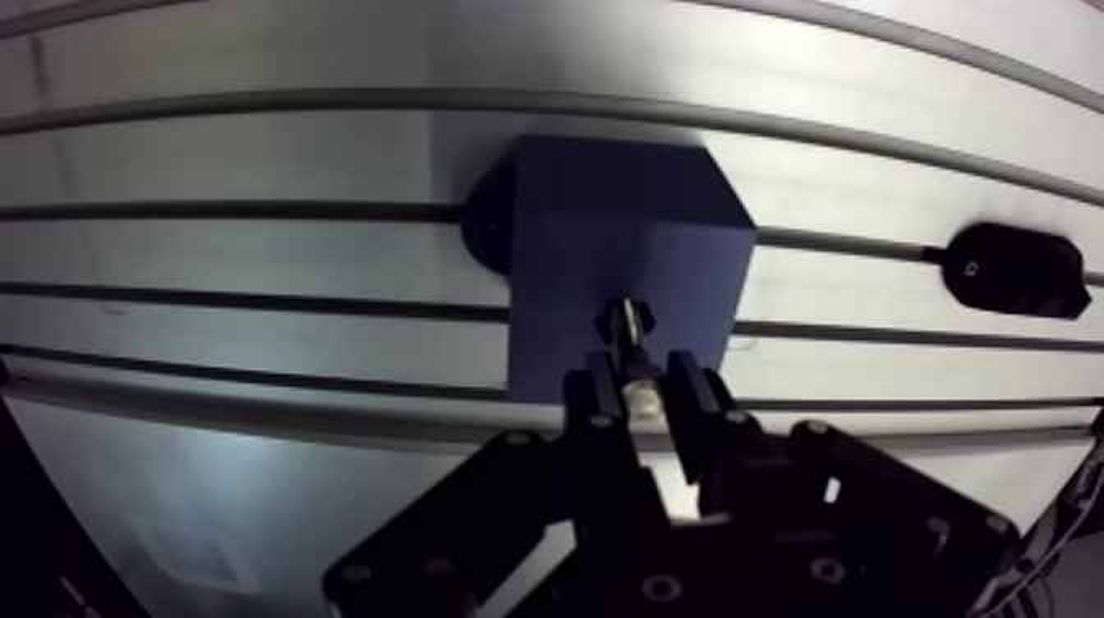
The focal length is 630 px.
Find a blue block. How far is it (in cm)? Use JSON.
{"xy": [633, 230], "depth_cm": 18.4}
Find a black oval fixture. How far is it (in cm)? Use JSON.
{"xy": [1017, 272], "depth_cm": 24.3}
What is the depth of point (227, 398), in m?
0.33
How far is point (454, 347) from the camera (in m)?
0.30
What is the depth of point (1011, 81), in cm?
20.6
